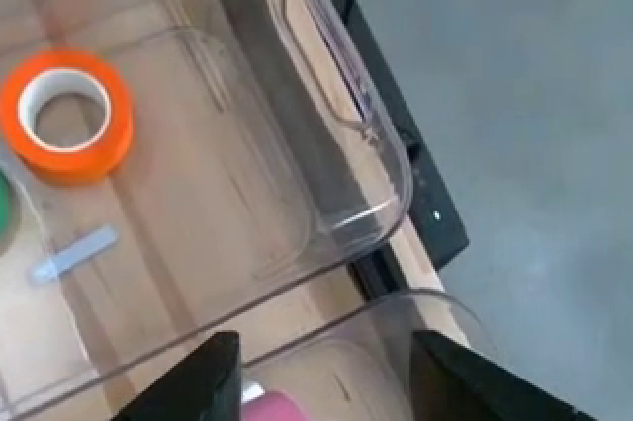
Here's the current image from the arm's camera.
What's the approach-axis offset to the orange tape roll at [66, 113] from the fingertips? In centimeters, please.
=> I'd say 24.2 centimeters.
